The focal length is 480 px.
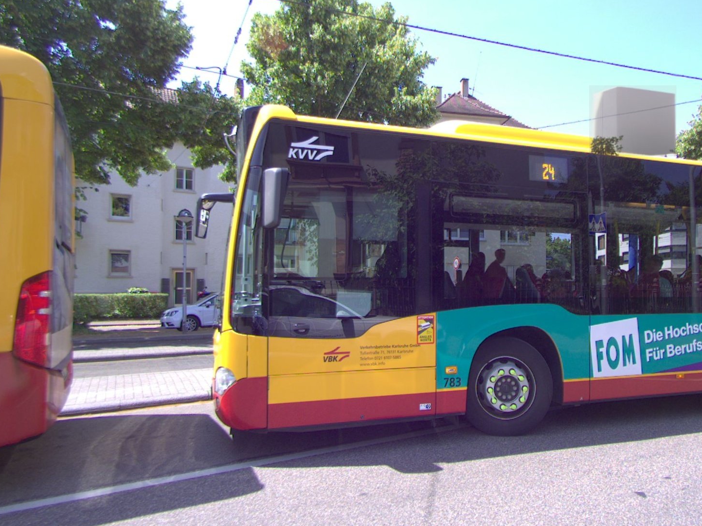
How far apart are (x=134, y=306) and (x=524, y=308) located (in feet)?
73.5

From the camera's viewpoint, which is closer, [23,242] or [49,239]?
[23,242]

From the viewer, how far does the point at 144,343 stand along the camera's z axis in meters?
12.8

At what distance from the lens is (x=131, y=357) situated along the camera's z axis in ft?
33.2

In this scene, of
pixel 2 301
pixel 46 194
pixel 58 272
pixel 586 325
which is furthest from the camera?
pixel 586 325

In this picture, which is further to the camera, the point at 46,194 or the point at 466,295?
the point at 466,295

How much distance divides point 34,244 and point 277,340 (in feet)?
5.85

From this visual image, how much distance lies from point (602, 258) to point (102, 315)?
72.2 feet

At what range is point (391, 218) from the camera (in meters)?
4.34

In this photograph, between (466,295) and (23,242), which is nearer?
(23,242)

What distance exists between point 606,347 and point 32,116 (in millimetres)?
5277

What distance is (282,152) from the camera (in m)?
3.97

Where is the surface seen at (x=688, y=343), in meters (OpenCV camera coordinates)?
(3.73, 0.86, 4.92)

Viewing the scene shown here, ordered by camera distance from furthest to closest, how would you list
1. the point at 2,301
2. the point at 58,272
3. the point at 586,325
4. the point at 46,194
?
the point at 586,325, the point at 58,272, the point at 46,194, the point at 2,301

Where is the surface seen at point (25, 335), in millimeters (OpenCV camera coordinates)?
(-2210, 477, 3456)

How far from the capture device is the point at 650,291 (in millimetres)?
5014

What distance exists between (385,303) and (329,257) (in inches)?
29.2

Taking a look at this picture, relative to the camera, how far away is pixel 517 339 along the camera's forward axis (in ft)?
14.7

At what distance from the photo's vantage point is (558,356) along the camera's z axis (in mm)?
4503

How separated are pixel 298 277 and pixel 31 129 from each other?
2057 mm

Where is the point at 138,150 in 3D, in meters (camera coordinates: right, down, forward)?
(-8.16, -4.19, 19.32)

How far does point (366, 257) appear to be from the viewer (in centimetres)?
509

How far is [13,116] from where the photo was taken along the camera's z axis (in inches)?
135
